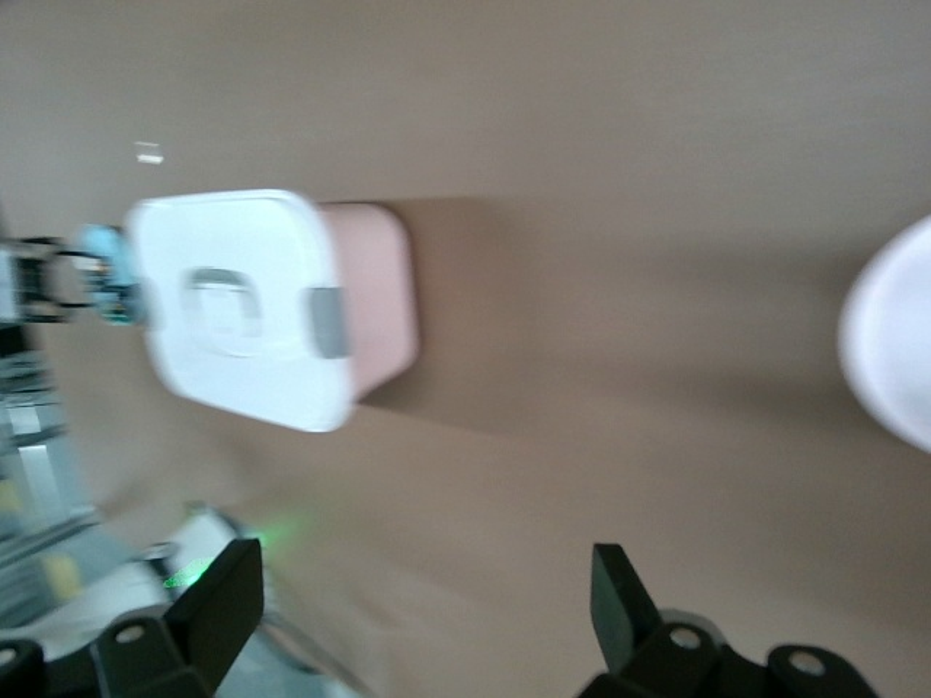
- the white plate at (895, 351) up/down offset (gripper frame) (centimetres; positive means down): -3.3
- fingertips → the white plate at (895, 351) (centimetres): 39.1
